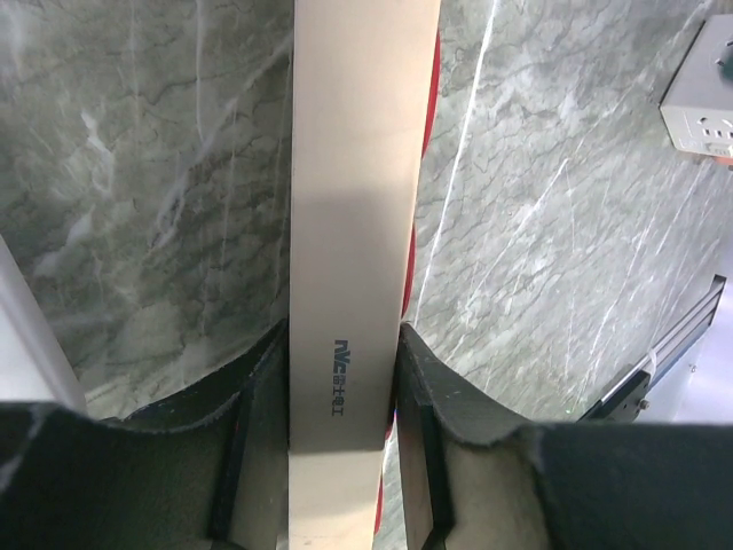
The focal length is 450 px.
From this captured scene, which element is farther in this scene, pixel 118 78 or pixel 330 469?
pixel 330 469

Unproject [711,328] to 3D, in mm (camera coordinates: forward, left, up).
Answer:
(586, -459, -67)

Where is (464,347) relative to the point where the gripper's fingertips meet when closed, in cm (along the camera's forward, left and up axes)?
(9.0, -5.9, -2.0)

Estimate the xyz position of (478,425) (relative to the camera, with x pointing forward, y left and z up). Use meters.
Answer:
(0.069, -0.017, -0.023)

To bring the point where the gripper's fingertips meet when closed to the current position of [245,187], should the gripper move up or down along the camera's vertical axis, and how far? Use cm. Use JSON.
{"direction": "up", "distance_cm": 4.5}

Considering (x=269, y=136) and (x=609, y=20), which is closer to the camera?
(x=269, y=136)

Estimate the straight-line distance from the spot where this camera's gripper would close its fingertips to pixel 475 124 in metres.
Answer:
0.100

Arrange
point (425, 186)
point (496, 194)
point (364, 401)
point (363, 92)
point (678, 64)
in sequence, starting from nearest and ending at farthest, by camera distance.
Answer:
point (363, 92)
point (364, 401)
point (425, 186)
point (496, 194)
point (678, 64)

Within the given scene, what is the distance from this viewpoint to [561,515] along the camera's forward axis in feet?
0.100

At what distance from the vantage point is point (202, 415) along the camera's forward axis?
0.241 feet

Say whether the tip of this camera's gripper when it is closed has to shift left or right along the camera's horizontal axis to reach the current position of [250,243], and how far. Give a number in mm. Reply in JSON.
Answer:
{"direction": "left", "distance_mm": 30}

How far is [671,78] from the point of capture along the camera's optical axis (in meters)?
0.269

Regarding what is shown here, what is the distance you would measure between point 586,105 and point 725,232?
374 mm

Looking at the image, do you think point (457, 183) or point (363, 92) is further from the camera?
point (457, 183)

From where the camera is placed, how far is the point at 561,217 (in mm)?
251

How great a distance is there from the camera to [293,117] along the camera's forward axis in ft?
0.309

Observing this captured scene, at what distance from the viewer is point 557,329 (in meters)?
0.304

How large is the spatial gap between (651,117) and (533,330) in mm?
149

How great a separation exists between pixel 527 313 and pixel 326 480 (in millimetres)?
175

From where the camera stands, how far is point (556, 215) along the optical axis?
247mm

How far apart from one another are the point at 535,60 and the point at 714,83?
14.5 centimetres

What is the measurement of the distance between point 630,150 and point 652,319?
0.230 metres

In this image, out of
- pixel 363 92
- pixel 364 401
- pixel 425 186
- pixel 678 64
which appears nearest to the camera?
pixel 363 92

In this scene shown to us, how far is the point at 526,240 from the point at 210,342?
0.169 meters

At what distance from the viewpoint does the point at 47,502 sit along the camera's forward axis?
36 millimetres

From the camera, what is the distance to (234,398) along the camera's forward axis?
0.083m

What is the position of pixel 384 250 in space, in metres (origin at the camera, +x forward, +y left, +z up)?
(0.108, -0.005, 0.007)
